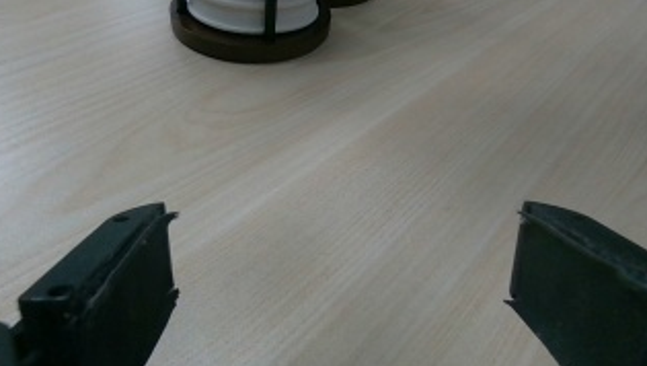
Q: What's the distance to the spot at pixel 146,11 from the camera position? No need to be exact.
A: 31 centimetres
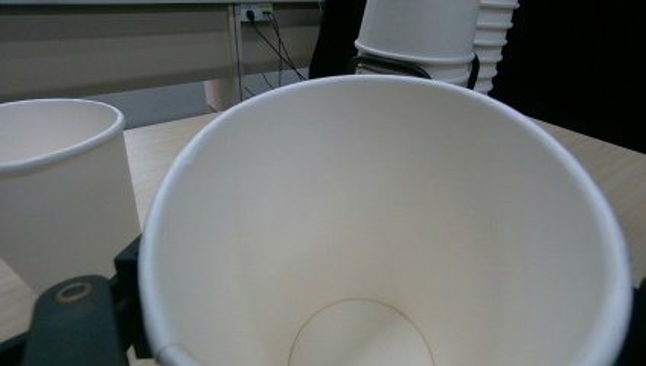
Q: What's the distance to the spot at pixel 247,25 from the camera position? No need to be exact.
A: 159 centimetres
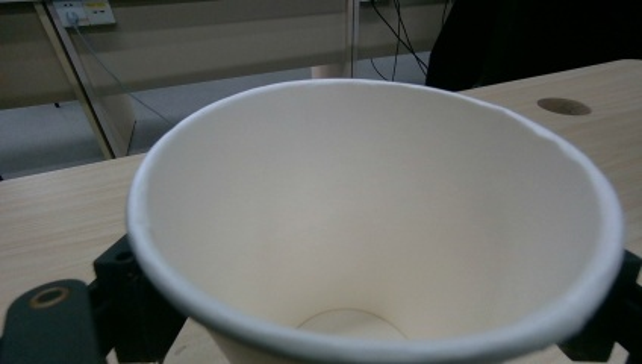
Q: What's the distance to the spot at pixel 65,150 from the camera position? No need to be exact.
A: 169 centimetres
